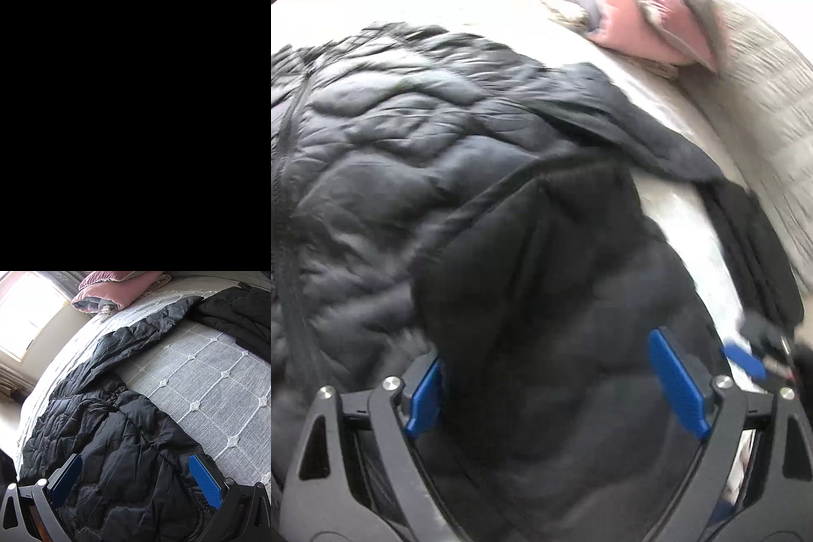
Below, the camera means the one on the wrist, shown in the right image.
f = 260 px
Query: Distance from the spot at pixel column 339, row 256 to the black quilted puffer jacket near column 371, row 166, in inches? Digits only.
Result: 2.3
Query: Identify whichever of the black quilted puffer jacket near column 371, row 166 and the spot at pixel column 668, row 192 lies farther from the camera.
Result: spot at pixel column 668, row 192
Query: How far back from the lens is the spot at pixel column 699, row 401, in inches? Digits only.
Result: 2.3
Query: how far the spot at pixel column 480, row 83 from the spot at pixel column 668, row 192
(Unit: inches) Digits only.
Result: 11.4
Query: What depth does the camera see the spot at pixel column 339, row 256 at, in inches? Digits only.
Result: 3.9
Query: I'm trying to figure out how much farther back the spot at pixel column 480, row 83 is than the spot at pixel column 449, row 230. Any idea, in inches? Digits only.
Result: 2.6
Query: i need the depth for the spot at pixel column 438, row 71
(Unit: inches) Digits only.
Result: 7.0
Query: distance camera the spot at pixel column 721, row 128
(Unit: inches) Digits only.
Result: 27.4
